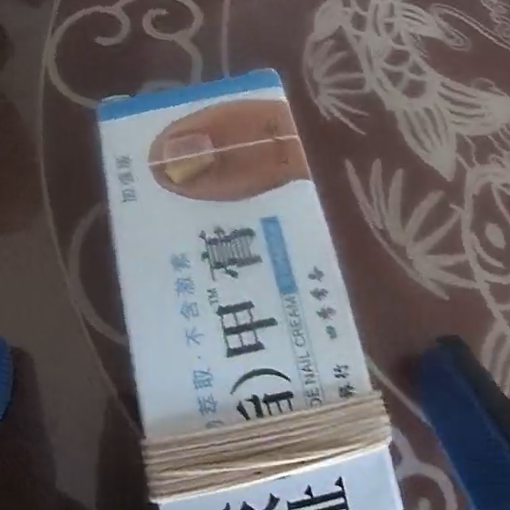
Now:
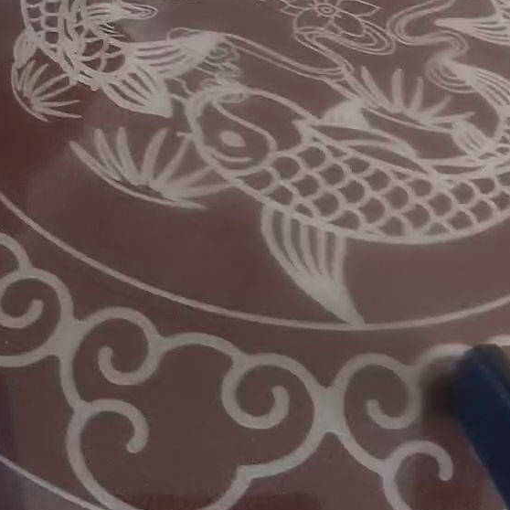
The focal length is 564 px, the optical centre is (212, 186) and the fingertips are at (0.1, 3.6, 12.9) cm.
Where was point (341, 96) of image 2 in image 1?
out of view
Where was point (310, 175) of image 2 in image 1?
out of view
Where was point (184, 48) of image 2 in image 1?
[485, 107]
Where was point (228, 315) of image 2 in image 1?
[418, 416]
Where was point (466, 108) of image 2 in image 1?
out of view
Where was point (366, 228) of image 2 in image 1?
out of view
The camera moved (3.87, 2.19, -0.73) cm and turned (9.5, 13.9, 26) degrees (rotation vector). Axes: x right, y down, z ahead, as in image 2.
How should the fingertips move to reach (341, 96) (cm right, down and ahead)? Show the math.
Match in image 1: out of view, so can't triangulate
Estimated depth ≈ 16.2 cm
Right of the camera = (x - centre x) · depth / focal length = (341 - 212) · 16.2 / 564 = 3.7 cm
Down from the camera = (y - centre y) · depth / focal length = (96 - 186) · 16.2 / 564 = -2.6 cm
Offset = (right, down, depth) - fingertips = (3.7, -2.6, 16.2) - (0.1, 3.6, 12.9) = (3.6, -6.2, 3.3) cm
Would closing now pinch that exact spot? no
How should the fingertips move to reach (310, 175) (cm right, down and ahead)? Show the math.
Match in image 1: out of view, so can't triangulate
Estimated depth ≈ 14.5 cm
Right of the camera = (x - centre x) · depth / focal length = (310 - 212) · 14.5 / 564 = 2.5 cm
Down from the camera = (y - centre y) · depth / focal length = (175 - 186) · 14.5 / 564 = -0.3 cm
Offset = (right, down, depth) - fingertips = (2.5, -0.3, 14.5) - (0.1, 3.6, 12.9) = (2.4, -3.9, 1.6) cm
Would closing now pinch that exact spot? no
